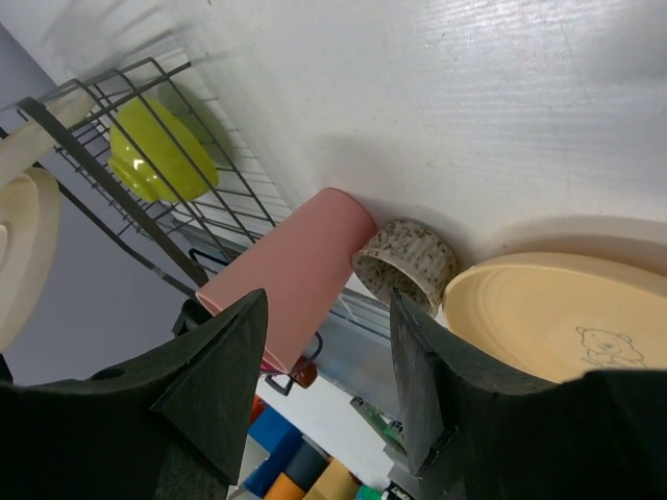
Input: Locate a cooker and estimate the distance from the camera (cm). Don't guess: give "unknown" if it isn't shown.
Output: unknown
Input: Measure the straight-line distance from the surface at (139, 185) to the cup at (288, 275). (Unit: cm) Leave out the unit. Don't guess: give "unknown" if it isn't shown.
Output: 18.4
